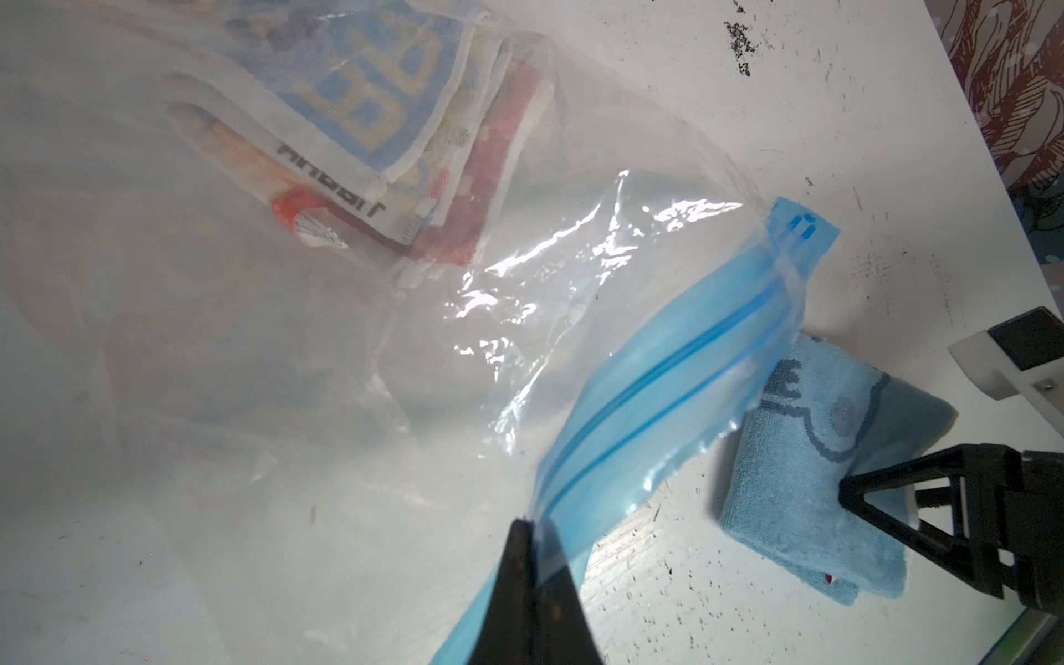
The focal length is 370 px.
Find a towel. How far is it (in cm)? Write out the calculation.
Location: (840, 421)
Edges: (790, 571), (889, 376)
Size in the image = √((889 − 790)² + (571 − 376)²) = 219 px
Real size ≈ 14.8 cm
Depth = focal length × real size ÷ size in the image = 370 × 14.8 ÷ 219 = 25.0 cm
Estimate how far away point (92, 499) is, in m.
0.159
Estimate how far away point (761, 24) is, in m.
0.327
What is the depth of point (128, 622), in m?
0.156
